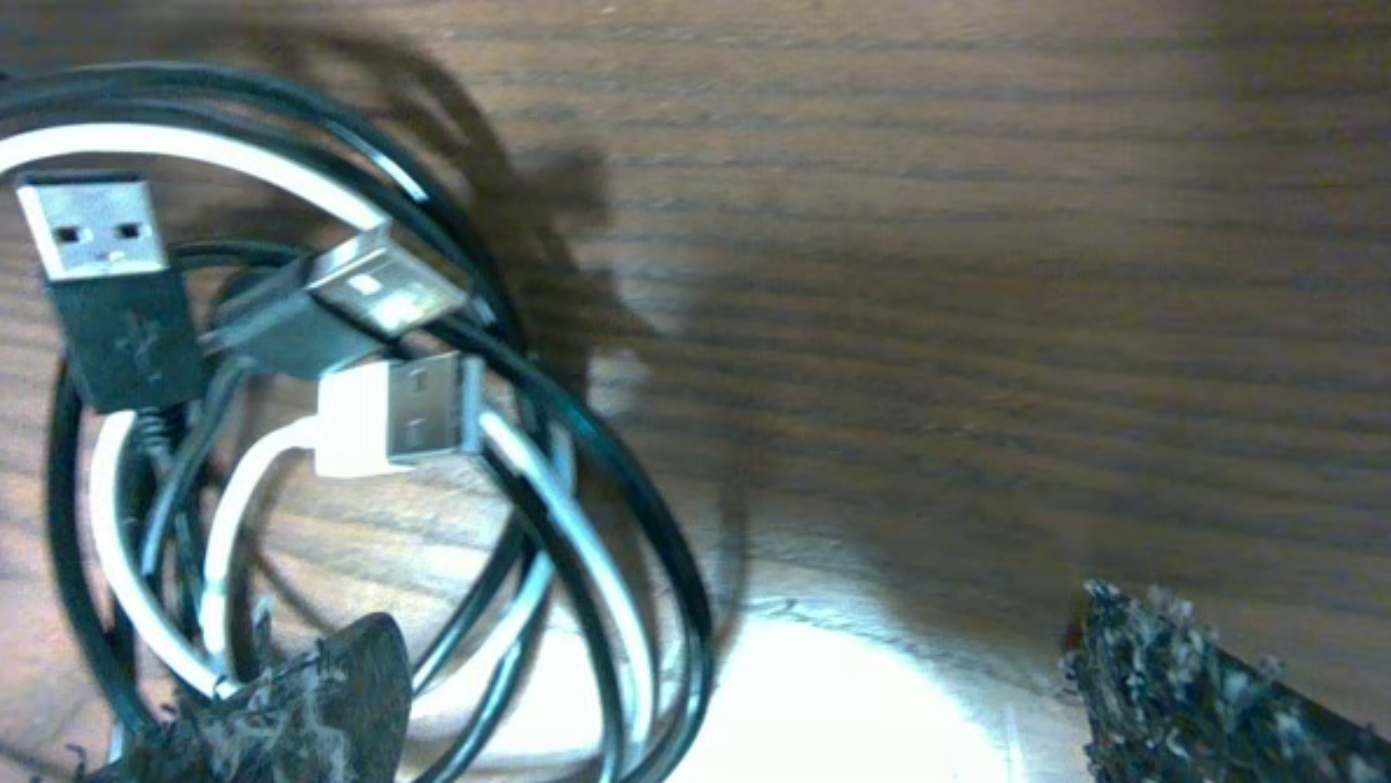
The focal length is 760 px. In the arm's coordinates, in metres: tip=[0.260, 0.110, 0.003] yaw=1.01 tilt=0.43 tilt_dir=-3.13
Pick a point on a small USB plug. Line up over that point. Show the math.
Small USB plug: pixel (113, 283)
Going straight down, the gripper lands at: (748, 650)
Gap right in the image ≈ -0.078 m
Gap up in the image ≈ 0.051 m
Image right, in the arm's axes = (cos(yaw), sin(yaw)) = (cos(1.01), sin(1.01)) = (0.532, 0.847)
Image up, in the arm's axes = (-sin(yaw), cos(yaw)) = (-0.847, 0.532)
Move = gap right × image right + gap up × image up = -0.078 × (0.532, 0.847) + 0.051 × (-0.847, 0.532) = (-0.085, -0.039) m
New position = tip + move = (0.260, 0.110) + (-0.085, -0.039) = (0.175, 0.071) m
Length of the move = √((-0.085)² + (-0.039)²) = 0.094 m
Lined up before the move (within 0.02 m)? 0.094 ≥ 0.02, so no
